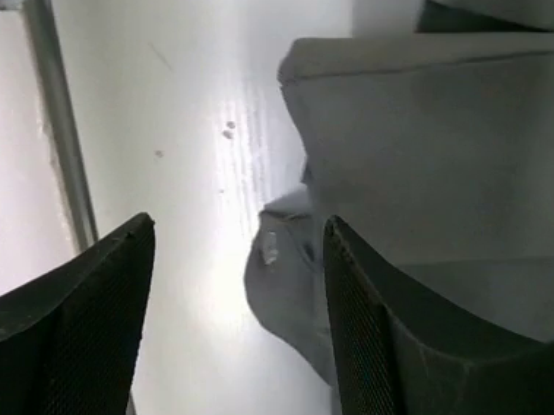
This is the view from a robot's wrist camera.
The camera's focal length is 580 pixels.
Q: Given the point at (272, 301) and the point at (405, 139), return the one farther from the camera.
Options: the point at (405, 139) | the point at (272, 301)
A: the point at (272, 301)
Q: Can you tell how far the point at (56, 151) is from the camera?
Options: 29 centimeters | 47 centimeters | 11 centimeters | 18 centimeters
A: 29 centimeters
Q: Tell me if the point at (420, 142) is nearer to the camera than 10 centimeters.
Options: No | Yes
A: No
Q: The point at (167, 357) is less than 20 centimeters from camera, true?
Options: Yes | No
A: No
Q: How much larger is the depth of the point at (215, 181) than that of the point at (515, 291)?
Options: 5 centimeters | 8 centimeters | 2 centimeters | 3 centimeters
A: 5 centimeters
